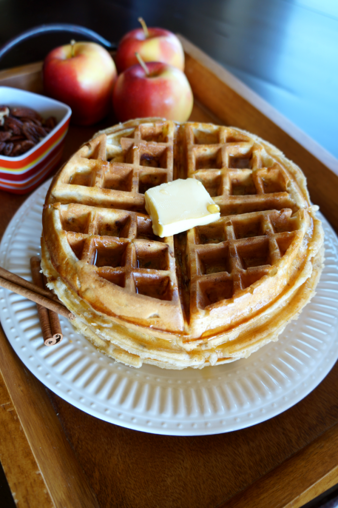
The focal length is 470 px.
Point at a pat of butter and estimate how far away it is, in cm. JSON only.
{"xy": [179, 207], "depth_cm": 29.6}
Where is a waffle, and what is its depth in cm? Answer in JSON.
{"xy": [186, 267], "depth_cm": 29.9}
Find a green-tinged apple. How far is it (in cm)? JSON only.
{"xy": [81, 80], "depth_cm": 43.0}
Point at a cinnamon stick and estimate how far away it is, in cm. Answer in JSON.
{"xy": [44, 313], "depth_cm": 30.2}
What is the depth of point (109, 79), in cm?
45.1
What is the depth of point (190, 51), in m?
0.504
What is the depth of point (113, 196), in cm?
31.2
